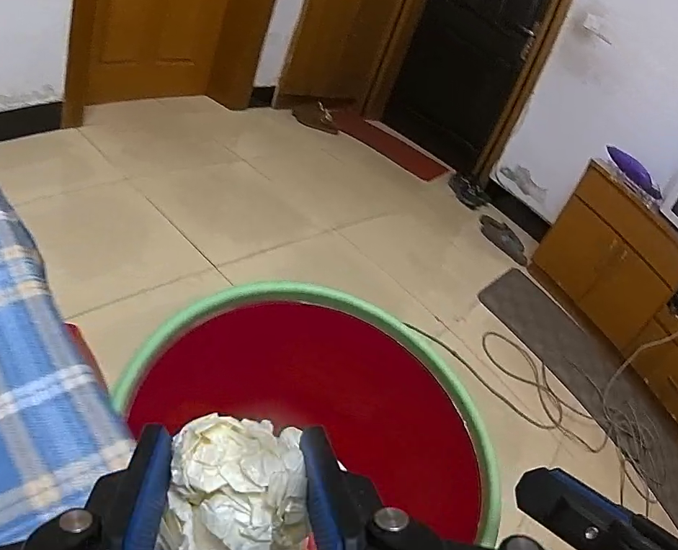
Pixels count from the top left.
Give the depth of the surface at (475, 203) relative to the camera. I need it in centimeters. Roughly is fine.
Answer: 222 cm or so.
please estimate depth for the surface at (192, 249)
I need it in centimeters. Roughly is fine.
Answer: 116 cm from the camera.
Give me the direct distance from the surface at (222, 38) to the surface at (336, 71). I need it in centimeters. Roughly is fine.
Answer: Straight line: 73 cm.
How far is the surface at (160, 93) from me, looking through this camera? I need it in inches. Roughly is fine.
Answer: It's 75 in away.
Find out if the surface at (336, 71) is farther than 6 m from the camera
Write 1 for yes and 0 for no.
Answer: 0
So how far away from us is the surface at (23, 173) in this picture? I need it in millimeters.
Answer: That's 1144 mm.
